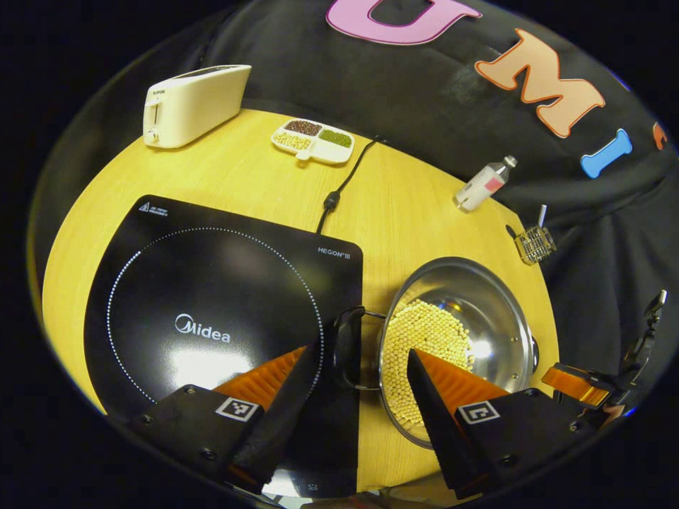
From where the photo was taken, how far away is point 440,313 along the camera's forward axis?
0.878ft

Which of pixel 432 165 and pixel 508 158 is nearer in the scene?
pixel 508 158

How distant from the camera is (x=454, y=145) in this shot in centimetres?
48.4

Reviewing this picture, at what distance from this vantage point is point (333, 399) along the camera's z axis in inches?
5.84

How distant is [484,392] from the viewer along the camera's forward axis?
0.073 metres

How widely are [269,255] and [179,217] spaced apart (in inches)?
4.35

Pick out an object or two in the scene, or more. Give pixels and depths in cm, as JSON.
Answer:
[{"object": "single induction cooktop", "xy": [209, 318], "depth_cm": 15.3}]

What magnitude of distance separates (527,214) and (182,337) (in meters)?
1.005

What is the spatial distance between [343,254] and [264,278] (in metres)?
0.085

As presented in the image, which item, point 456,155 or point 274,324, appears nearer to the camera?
point 274,324

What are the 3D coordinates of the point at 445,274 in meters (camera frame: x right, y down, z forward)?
(0.129, 0.028, 0.252)

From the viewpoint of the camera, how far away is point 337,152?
1.340 ft

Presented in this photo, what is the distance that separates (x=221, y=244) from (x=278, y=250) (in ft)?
0.186

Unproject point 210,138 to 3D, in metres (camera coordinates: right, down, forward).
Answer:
(-0.260, -0.253, 0.335)

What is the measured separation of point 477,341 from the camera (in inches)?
10.04

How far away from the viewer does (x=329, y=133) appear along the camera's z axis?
1.462 ft

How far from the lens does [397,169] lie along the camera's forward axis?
1.557 ft

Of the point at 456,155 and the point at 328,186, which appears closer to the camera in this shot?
the point at 328,186
